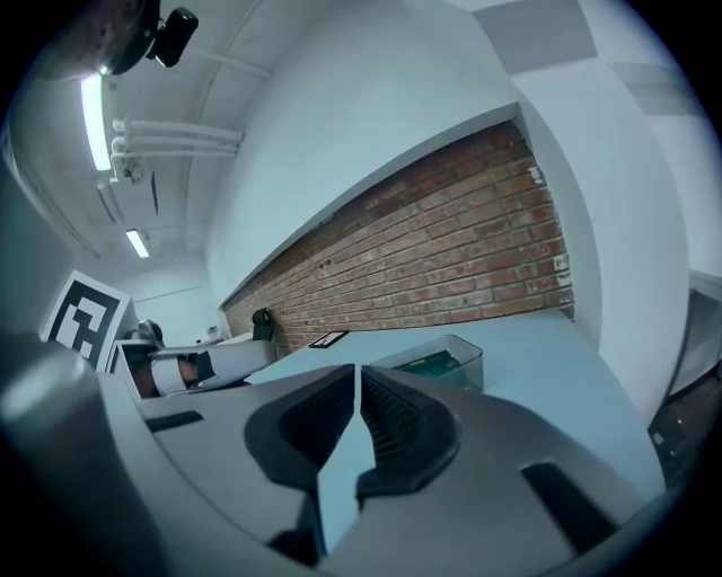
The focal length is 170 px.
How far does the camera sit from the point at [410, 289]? The point at [410, 289] is at a depth of 0.733 meters.
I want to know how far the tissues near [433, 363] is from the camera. The camera depth at the tissues near [433, 363] is 0.311 meters.
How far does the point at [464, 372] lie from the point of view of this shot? The z-distance from the camera to the point at [464, 372] is 0.263 meters.
